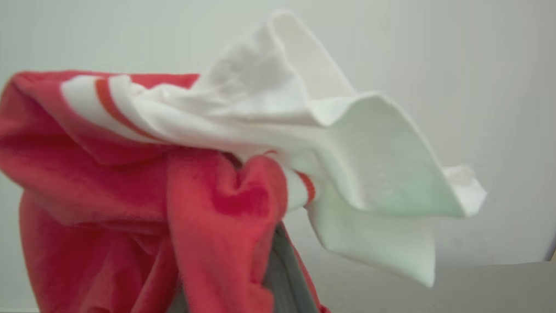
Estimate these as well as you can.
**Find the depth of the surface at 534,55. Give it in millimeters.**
746 mm.

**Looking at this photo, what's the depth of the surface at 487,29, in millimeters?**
697 mm.

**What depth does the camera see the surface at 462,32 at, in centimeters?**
68.5 cm.

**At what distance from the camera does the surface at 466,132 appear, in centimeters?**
77.1 cm.

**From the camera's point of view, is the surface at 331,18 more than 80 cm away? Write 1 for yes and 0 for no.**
0

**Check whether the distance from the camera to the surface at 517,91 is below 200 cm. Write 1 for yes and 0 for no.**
1

